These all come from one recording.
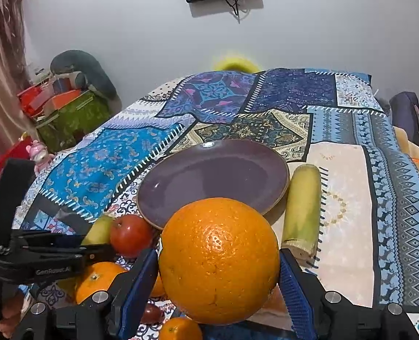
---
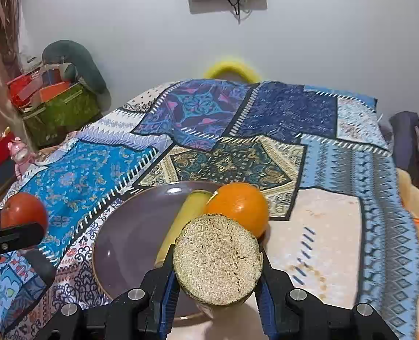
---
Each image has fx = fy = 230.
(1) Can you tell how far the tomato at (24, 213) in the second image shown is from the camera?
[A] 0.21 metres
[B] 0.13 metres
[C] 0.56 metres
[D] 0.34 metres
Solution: [B]
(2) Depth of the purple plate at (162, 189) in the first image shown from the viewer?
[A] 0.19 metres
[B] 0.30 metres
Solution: [B]
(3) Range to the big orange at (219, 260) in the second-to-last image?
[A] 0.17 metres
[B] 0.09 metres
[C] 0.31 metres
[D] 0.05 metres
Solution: [B]
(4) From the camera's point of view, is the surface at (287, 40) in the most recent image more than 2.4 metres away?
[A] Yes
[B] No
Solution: [B]
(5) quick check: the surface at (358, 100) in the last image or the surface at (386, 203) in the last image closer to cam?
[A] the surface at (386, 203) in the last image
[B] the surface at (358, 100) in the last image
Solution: [A]
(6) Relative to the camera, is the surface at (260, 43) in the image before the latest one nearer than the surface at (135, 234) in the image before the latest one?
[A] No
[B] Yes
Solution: [A]
